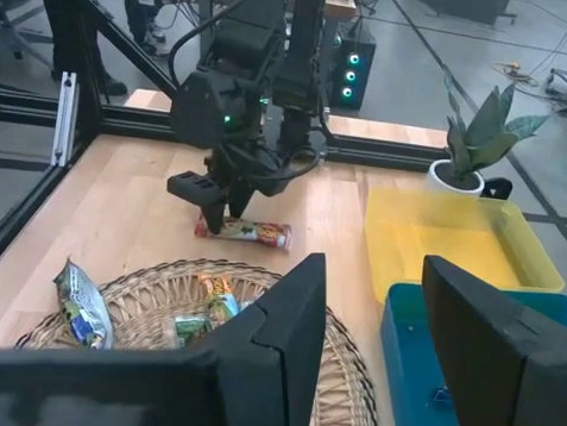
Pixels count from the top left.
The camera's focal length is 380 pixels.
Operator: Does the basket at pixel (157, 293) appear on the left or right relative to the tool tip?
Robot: Left
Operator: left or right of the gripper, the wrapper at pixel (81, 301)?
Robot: Left
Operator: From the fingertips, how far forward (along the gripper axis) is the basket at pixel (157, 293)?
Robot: Around 12.0 inches
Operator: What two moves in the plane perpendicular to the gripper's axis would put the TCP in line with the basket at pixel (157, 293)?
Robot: Left 9.1 inches, then down 7.8 inches
